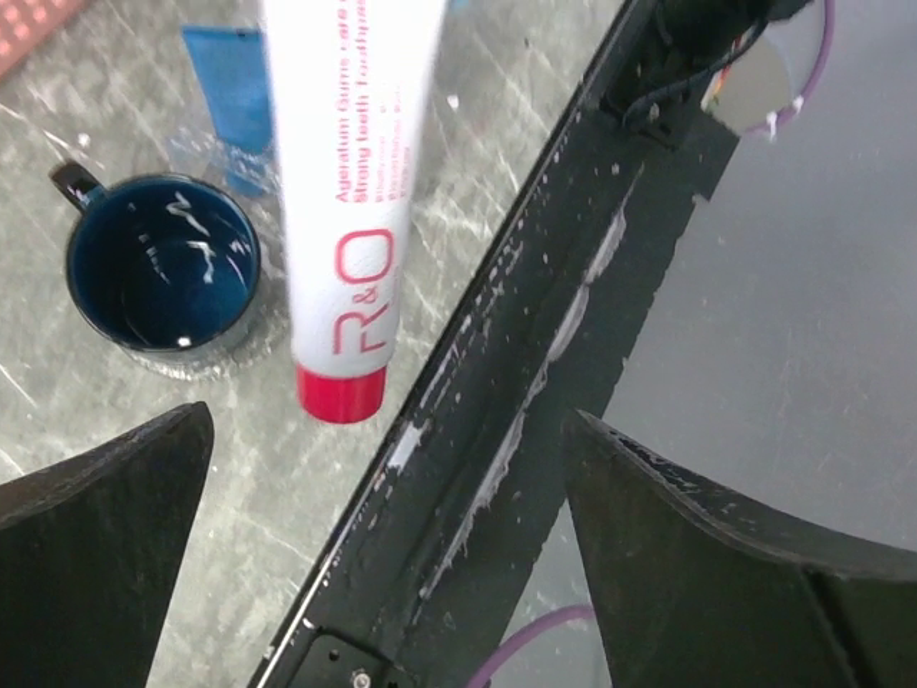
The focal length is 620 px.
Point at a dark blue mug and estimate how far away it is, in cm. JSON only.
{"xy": [164, 242], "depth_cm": 35.6}
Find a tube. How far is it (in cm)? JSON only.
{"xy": [350, 46], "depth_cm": 12.1}
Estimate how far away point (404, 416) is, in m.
0.40
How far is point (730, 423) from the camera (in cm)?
44.8
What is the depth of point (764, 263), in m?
0.47
